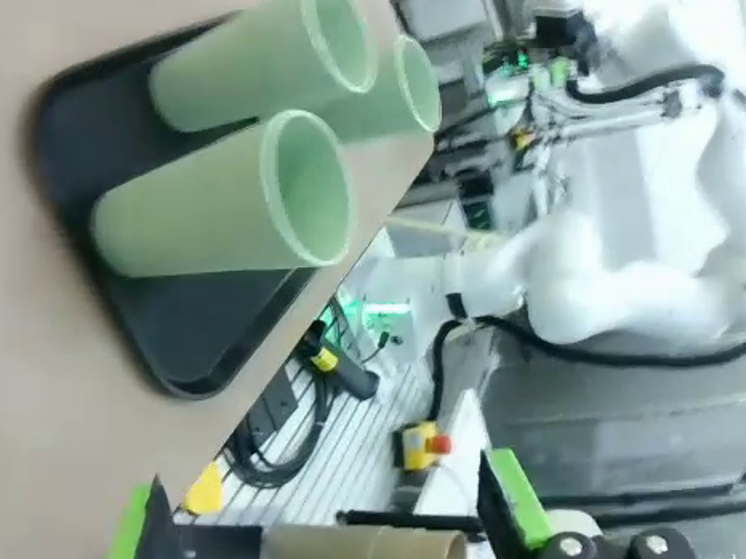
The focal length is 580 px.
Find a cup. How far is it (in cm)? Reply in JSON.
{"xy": [256, 201], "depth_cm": 27.5}
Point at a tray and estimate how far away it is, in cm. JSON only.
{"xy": [192, 329], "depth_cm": 43.3}
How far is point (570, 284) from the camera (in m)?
0.738
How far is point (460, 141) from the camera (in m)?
1.864
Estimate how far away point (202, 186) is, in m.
0.296
